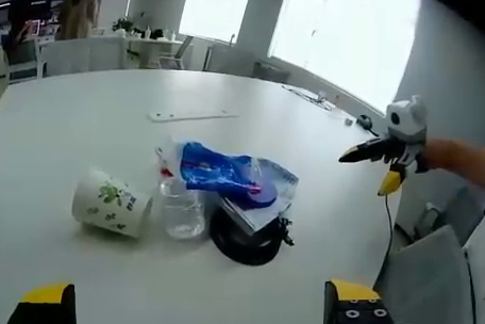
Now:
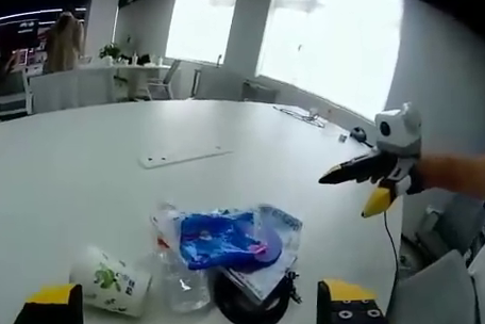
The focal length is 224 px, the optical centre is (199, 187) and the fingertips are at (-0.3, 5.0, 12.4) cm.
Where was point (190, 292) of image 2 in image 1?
[187, 214]
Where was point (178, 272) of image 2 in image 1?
[177, 195]
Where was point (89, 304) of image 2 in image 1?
[90, 222]
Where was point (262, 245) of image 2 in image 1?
[257, 185]
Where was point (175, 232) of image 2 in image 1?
[177, 155]
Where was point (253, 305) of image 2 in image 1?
[246, 236]
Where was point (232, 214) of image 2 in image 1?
[231, 155]
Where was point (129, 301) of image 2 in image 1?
[129, 217]
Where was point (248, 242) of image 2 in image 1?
[244, 181]
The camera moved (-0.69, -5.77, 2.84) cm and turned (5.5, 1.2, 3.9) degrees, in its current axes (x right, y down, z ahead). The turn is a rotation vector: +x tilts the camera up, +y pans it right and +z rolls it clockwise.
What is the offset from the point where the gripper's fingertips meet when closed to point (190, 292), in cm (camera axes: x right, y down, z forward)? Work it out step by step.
In image 1: (187, 214)
Lens distortion: too large to triangulate
Estimated depth ≈ 23.9 cm
Right of the camera ≈ -1.0 cm
Down from the camera ≈ 12.1 cm
Offset = (right, down, depth) - fingertips = (-1.0, 12.1, 23.9) - (-0.3, 5.0, 12.4) = (-0.7, 7.1, 11.5) cm
Would closing now pinch that exact spot? no
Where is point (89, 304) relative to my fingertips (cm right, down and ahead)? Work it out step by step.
In image 1: (90, 222)
Lens distortion: too large to triangulate
Estimated depth ≈ 20.3 cm
Right of the camera ≈ -12.2 cm
Down from the camera ≈ 13.0 cm
Offset = (right, down, depth) - fingertips = (-12.2, 13.0, 20.3) - (-0.3, 5.0, 12.4) = (-11.9, 8.0, 7.9) cm
Would closing now pinch that exact spot? no
